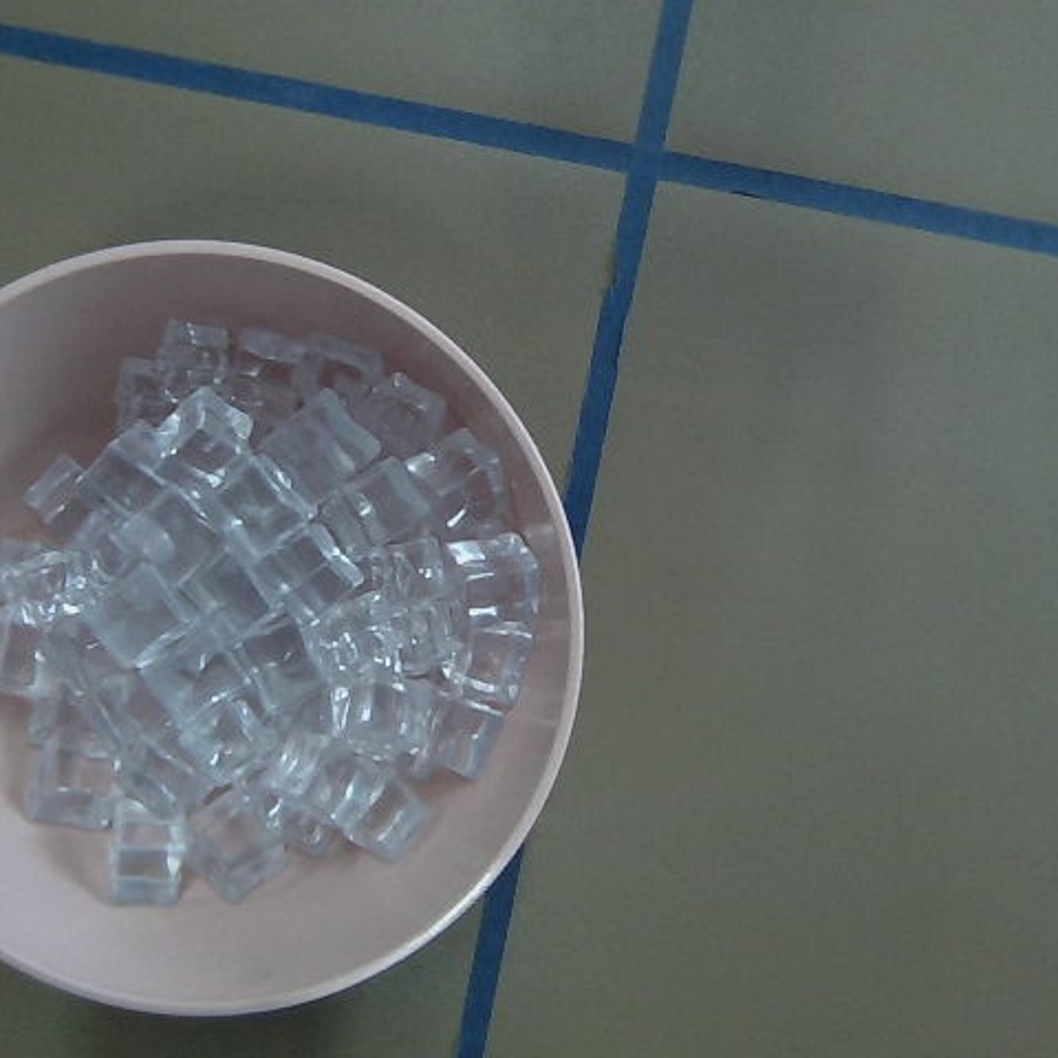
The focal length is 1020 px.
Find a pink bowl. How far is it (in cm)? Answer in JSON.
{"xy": [7, 391], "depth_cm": 29.1}
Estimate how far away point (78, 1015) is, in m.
0.364
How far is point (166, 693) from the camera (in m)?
0.306
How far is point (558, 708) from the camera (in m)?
0.273
